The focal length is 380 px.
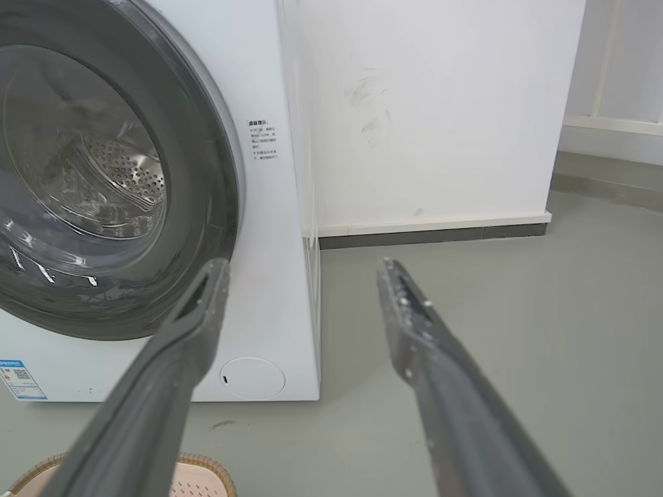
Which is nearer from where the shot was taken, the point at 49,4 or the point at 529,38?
the point at 49,4

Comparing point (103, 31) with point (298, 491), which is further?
point (298, 491)

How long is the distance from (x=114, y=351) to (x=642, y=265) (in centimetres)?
126.1

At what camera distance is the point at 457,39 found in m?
0.934

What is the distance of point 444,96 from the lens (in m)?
0.997

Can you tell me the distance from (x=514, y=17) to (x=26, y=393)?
135.3 cm

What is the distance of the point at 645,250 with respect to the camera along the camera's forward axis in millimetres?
1089

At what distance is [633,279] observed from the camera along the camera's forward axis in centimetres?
97.2

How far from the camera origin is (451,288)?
100.4 centimetres

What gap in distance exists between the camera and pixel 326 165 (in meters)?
1.090

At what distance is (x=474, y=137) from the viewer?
3.443 feet

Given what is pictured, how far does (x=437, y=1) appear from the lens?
35.25 inches

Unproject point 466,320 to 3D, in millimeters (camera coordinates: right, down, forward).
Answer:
(306, 166, 888)

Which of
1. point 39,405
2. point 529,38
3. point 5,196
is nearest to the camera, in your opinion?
point 5,196

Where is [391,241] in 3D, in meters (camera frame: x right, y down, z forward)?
(0.186, -0.022, 1.205)

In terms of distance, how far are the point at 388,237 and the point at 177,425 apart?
114.2 centimetres

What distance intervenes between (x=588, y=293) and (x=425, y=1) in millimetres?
796

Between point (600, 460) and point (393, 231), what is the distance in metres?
0.734

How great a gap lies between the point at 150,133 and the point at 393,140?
0.763 meters

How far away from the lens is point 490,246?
117.2cm

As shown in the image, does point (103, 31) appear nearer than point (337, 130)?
Yes

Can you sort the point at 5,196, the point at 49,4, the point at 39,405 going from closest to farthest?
1. the point at 49,4
2. the point at 5,196
3. the point at 39,405

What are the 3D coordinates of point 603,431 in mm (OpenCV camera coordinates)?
(440, 297, 630)
